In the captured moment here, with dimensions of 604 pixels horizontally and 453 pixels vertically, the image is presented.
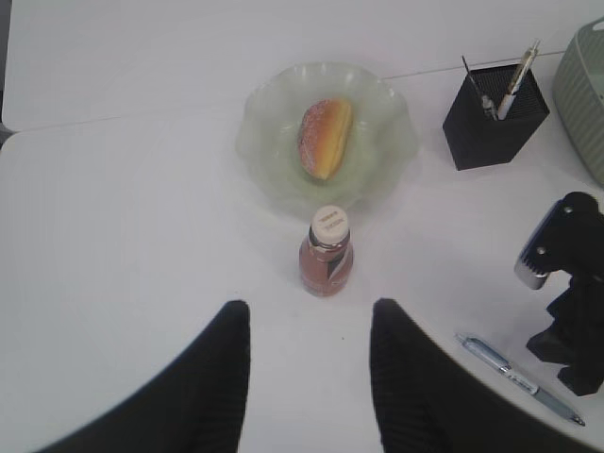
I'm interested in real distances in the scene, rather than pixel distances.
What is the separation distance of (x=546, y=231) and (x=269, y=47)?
0.478 m

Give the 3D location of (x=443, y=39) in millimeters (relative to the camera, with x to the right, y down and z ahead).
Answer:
(207, -254, 691)

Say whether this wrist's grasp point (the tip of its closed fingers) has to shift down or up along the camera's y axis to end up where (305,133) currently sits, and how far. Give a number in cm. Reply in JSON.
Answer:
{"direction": "up", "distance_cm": 12.5}

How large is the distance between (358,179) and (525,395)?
30.1cm

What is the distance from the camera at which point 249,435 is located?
479 mm

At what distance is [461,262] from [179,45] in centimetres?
50.0

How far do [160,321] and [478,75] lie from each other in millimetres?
454

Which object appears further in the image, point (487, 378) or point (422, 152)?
point (422, 152)

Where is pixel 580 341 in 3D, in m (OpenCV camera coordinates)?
(0.219, 0.102, 0.369)

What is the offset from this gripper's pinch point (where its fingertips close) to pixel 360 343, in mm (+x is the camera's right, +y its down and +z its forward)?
(62, 115, 393)

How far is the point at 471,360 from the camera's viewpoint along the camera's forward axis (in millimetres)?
505

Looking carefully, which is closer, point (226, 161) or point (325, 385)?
point (325, 385)

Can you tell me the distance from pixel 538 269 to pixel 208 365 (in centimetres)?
35.8

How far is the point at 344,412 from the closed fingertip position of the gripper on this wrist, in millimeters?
409

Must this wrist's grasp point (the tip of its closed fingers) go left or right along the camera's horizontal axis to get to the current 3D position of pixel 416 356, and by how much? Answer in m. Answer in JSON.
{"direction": "right", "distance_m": 0.019}

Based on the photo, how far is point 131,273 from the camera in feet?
1.805

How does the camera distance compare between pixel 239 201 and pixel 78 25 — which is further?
pixel 78 25

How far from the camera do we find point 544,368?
1.639 feet

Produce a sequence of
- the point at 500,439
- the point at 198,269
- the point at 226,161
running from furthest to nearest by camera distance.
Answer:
the point at 226,161 > the point at 198,269 > the point at 500,439

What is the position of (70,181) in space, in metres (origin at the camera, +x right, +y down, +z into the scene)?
(-0.299, -0.038, 0.601)

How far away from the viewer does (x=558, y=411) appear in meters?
0.479

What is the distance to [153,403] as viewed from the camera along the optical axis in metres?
0.074

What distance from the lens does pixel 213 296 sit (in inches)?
21.14

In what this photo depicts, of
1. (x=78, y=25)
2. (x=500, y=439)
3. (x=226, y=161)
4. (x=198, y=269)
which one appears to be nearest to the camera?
(x=500, y=439)

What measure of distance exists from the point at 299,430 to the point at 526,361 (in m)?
0.252

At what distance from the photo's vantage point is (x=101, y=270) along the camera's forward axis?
0.552 meters

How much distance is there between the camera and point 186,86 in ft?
2.170
